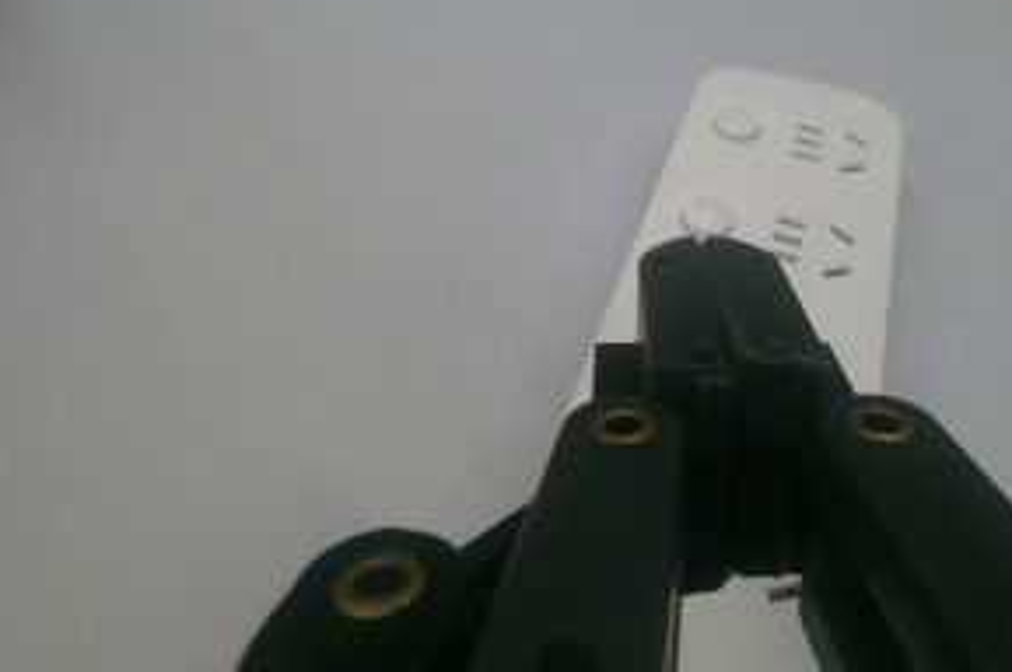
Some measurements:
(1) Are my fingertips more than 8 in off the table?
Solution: No
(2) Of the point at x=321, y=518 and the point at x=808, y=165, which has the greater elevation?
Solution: point at x=808, y=165
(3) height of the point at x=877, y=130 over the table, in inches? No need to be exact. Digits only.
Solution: 1
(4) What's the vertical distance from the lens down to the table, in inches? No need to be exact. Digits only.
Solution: 7
